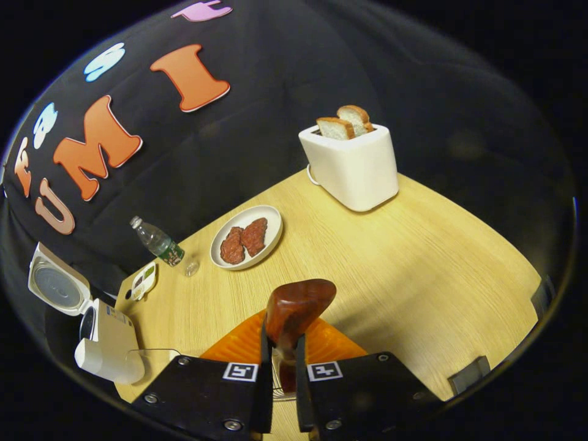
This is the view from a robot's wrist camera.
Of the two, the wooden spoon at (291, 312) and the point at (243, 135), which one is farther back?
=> I'd go with the point at (243, 135).
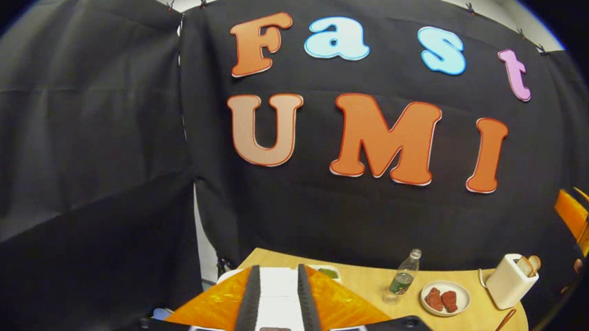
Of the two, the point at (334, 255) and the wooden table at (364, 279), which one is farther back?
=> I'd go with the point at (334, 255).
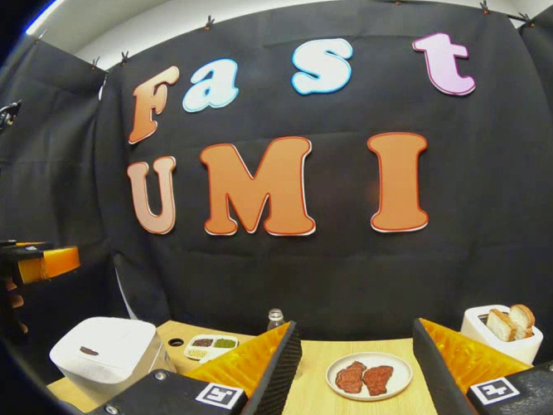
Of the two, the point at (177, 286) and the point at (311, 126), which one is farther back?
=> I'd go with the point at (177, 286).
